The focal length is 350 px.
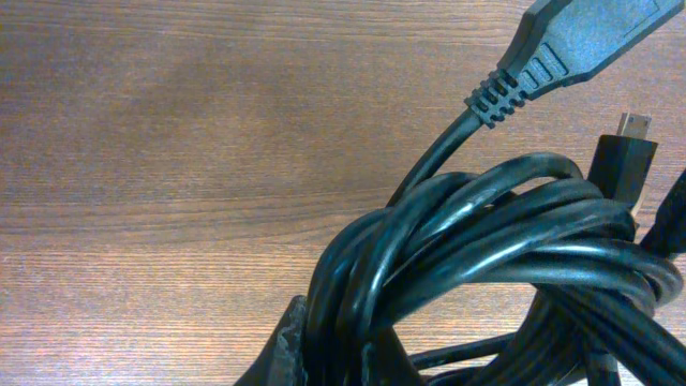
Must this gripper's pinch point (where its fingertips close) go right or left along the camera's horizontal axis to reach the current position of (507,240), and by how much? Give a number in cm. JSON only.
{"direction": "right", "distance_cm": 3.6}

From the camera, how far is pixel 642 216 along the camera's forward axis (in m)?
0.265

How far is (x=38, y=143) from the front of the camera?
0.259 meters

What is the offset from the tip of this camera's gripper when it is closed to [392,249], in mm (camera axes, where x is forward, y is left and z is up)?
(-18, -12, 21)

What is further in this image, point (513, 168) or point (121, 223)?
point (121, 223)

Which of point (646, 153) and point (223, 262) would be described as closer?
point (646, 153)

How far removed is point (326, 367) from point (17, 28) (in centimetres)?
37.8

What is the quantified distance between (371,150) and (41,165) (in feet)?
0.807

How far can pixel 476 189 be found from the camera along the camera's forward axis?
7.9 centimetres

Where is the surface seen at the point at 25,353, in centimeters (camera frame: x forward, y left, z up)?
(22.3, 20.5, -10.3)

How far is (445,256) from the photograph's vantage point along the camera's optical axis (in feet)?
0.251

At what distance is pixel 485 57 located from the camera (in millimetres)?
296

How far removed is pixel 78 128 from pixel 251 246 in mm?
164

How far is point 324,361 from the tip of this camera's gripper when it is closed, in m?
0.019

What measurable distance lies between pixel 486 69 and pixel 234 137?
0.706 ft

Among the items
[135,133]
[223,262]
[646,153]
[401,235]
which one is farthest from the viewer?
[135,133]

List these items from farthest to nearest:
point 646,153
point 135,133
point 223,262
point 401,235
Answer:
point 135,133 → point 223,262 → point 646,153 → point 401,235

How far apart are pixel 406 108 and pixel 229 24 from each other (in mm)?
166

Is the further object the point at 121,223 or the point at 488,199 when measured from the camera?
the point at 121,223

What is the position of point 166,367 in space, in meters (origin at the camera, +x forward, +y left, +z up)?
(0.224, 0.115, -0.113)

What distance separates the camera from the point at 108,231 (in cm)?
24.5

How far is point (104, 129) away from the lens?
0.868 feet

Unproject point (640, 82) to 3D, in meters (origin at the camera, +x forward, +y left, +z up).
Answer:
(0.296, -0.255, 0.096)

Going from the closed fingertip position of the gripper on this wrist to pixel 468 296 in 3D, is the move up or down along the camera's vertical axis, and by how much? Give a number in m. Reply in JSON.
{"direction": "down", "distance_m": 0.039}

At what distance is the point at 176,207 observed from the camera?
251mm

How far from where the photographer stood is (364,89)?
0.283 meters

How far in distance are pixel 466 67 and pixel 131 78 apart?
0.902 ft
